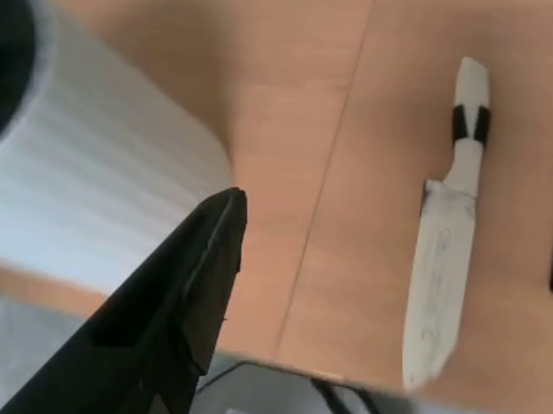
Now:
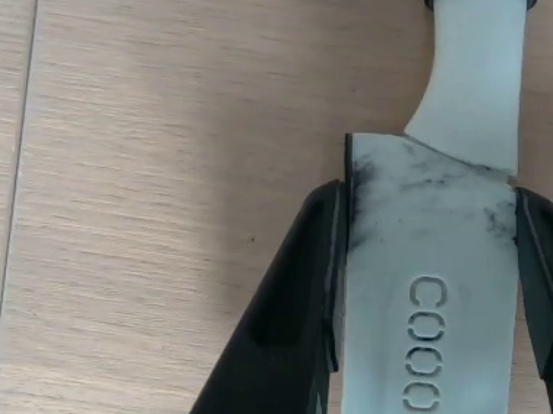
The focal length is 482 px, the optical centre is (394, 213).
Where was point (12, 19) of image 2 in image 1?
[324, 146]
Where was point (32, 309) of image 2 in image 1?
[314, 241]
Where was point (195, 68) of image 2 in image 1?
[381, 164]
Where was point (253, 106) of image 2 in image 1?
[400, 178]
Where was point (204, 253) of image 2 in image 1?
[376, 227]
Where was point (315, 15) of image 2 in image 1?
[424, 149]
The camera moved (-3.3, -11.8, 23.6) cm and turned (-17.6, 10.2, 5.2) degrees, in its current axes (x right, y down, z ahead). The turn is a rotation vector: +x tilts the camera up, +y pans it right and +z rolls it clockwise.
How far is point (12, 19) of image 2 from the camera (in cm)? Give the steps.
Match in image 1: (324, 146)
Lens distortion: small
With the camera's turn undone = (324, 146) rotated by (17.6, -10.2, -5.2) degrees = (207, -12)
Shift in x = 207 - 12 = 195 px
Pixels from centre = 207 - 394 = -187 px
Depth = (focal length · move right - pixels from centre · move ahead) / shift = (482 · (-3.3) - (-187) · 23.6) / 195 = (-1590.6 - (-4413.2)) / 195 = 2822.6 / 195 = 14.5 cm
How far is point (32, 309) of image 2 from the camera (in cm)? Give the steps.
Match in image 1: (314, 241)
Lens distortion: small
With the camera's turn undone = (314, 241) rotated by (17.6, -10.2, -5.2) degrees = (214, 100)
Shift in y = 100 - 309 = -209 px
Pixels from centre = 100 - 213 = -113 px
Depth = (focal length · move down - pixels from centre · move ahead) / shift = (482 · (-11.8) - (-113) · 23.6) / (-209) = (-5687.6 - (-2666.8)) / (-209) = -3020.8 / (-209) = 14.5 cm
